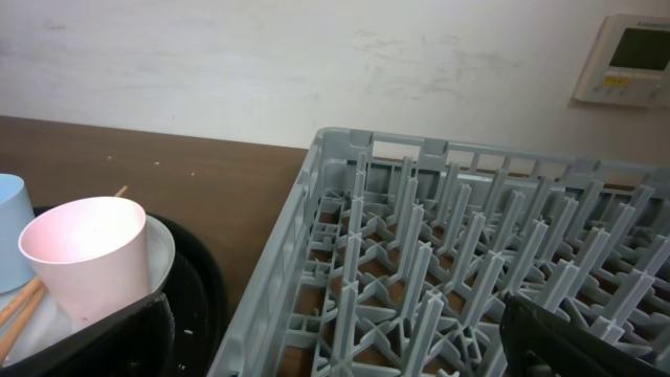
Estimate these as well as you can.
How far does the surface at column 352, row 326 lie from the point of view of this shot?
24.0 centimetres.

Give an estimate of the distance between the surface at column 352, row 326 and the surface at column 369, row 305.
6.9 centimetres.

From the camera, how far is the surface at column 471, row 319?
28.6 centimetres.

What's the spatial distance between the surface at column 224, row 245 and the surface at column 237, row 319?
22.2 centimetres.

